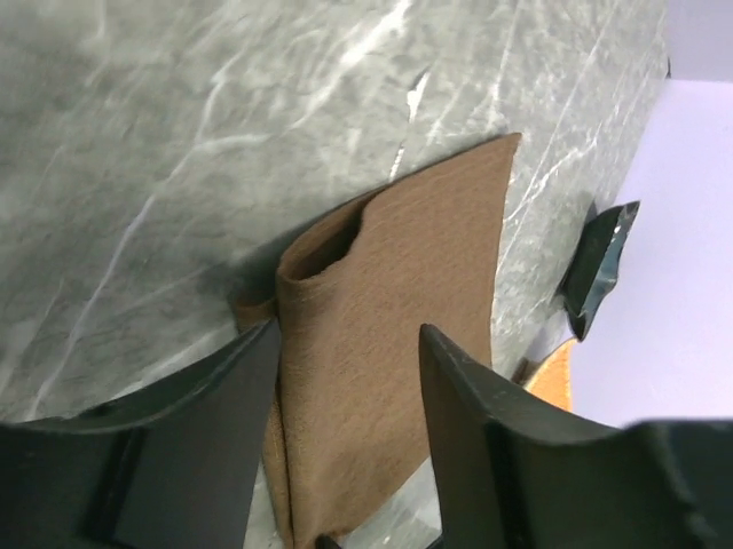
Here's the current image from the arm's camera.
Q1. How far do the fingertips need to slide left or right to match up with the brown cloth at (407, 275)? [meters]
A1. 0.030 m right to line up with the brown cloth at (407, 275).

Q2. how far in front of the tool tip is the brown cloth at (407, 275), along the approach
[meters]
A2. I'd say 0.093 m.

